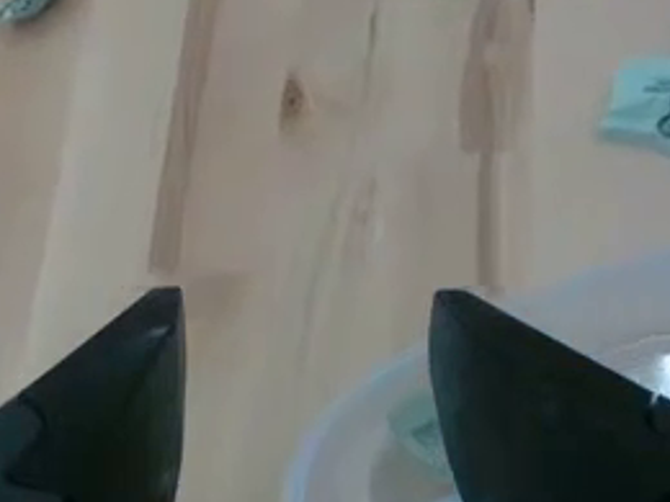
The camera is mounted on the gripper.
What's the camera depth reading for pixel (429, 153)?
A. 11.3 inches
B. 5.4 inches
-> A. 11.3 inches
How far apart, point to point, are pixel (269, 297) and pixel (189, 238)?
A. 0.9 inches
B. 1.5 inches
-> B. 1.5 inches
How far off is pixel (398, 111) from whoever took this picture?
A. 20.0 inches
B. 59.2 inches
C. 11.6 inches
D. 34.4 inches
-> C. 11.6 inches
